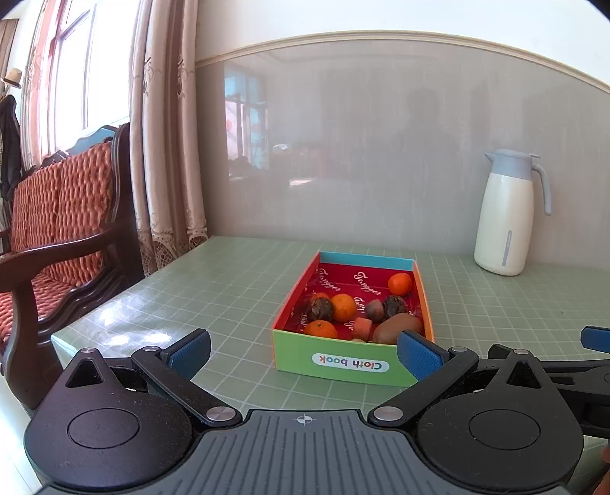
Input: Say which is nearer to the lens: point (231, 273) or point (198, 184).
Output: Point (231, 273)
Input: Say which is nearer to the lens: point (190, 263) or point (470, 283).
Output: Point (470, 283)
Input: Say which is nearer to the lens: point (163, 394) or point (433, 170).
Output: Point (163, 394)
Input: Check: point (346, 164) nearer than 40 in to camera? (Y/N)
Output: Y
